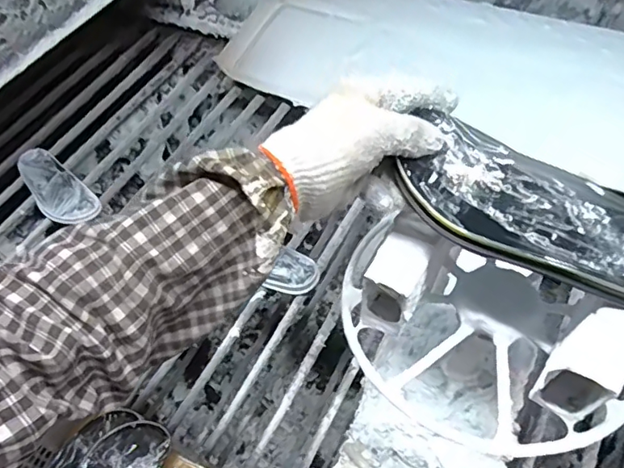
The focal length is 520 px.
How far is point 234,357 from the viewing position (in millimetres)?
1331

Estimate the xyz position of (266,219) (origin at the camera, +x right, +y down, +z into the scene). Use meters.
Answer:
(-0.030, -0.008, 0.345)

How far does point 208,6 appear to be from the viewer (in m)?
1.350

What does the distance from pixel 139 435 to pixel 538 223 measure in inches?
20.69

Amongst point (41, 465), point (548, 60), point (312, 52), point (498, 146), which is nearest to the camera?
point (498, 146)

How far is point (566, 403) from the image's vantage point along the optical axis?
0.431 m

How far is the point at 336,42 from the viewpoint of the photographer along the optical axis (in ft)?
4.082

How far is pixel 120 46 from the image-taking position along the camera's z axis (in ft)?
4.489

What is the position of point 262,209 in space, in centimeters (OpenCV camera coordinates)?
(-3.3, -1.5, 34.2)

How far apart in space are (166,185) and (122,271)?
7.5 centimetres

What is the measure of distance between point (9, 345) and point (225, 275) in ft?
0.485

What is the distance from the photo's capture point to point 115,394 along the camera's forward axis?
35.9cm

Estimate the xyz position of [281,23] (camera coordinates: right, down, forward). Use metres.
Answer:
(-0.075, -0.484, 1.290)

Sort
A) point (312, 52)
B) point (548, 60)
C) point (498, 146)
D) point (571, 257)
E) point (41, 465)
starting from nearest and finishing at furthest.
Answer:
point (571, 257) → point (498, 146) → point (41, 465) → point (548, 60) → point (312, 52)

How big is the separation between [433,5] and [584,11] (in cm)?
60.8

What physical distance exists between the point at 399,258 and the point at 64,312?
0.848 ft

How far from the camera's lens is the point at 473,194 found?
0.403 metres

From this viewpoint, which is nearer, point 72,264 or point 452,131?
point 72,264

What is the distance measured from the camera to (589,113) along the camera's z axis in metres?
1.003

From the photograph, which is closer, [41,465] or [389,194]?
[389,194]

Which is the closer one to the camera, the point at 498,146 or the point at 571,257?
the point at 571,257

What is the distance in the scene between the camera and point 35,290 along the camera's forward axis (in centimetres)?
31.9

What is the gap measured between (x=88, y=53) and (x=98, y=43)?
0.110 ft
